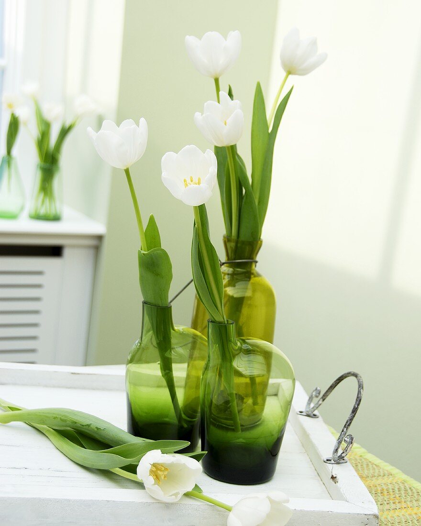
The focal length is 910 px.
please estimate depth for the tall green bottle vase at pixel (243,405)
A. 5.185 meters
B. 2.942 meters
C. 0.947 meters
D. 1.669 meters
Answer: C
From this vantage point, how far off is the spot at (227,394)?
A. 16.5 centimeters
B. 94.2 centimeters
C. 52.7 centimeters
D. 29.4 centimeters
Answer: B
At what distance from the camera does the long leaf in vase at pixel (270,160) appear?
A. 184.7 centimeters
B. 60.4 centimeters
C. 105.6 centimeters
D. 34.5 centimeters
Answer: C
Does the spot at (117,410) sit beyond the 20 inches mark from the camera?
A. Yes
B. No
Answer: A
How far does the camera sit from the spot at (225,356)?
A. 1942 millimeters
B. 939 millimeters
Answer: B
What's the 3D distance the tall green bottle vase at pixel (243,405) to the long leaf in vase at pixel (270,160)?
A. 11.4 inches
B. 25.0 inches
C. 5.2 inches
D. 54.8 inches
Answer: A
